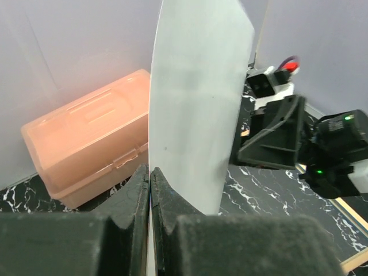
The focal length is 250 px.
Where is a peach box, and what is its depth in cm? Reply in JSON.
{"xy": [87, 144], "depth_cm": 60.7}
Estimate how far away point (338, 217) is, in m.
0.619
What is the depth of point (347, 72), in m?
0.747
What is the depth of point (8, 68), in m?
0.608
